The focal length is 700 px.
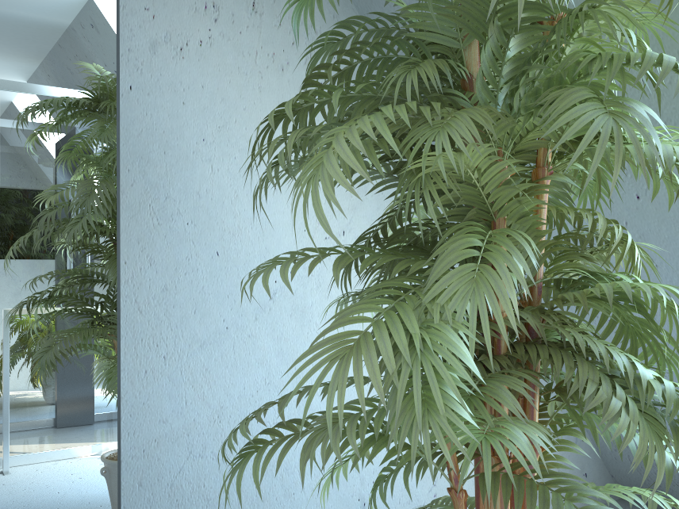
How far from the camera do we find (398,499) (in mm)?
2448

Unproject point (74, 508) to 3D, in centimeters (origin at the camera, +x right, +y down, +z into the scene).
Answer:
(-71, 68, 187)

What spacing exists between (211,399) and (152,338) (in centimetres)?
26

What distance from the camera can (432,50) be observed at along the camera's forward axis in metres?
1.32

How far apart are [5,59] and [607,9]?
149 centimetres

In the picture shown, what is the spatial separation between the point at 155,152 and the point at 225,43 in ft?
1.37

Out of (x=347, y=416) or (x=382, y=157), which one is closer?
(x=347, y=416)

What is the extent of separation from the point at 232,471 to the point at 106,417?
2.86 ft

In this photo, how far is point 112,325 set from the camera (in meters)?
1.95

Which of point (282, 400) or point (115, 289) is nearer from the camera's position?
point (282, 400)

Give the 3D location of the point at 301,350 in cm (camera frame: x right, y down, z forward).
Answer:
(-12, 31, 225)

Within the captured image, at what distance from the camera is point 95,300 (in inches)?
75.7

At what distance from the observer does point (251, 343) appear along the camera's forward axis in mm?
2159

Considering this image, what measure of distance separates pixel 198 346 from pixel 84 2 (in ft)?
3.31

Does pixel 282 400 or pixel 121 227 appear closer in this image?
pixel 282 400

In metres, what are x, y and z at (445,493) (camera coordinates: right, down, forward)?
(0.39, 0.88, 2.57)

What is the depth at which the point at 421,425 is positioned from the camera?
867 millimetres

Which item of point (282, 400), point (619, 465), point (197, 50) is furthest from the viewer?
point (619, 465)

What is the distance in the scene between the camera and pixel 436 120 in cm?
111

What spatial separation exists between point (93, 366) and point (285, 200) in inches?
29.9

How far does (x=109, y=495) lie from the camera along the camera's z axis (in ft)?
6.31

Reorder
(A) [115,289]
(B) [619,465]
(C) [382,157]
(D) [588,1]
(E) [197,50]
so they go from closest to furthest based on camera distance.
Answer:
(D) [588,1], (C) [382,157], (A) [115,289], (E) [197,50], (B) [619,465]

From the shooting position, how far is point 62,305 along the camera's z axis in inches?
73.9
